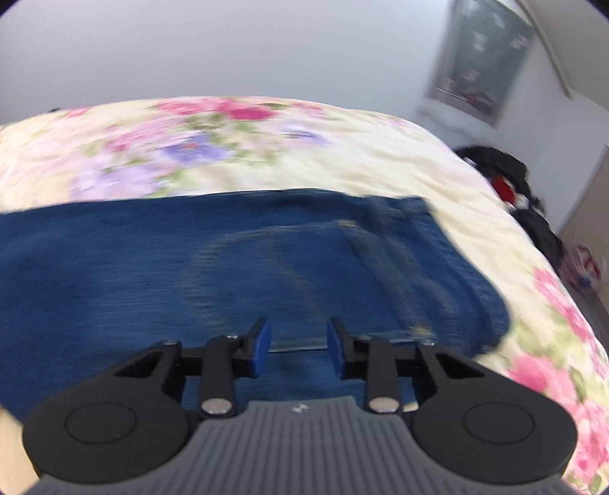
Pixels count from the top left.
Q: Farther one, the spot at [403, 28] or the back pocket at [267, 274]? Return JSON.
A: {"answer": "spot at [403, 28]"}
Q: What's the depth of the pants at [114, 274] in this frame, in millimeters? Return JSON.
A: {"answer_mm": 208}
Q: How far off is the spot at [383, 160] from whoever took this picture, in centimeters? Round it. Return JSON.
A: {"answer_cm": 46}
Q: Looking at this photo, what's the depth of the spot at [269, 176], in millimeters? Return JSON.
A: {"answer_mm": 365}
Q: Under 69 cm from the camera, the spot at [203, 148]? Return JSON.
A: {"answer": true}
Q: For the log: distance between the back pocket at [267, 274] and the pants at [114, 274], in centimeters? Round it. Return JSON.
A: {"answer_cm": 14}
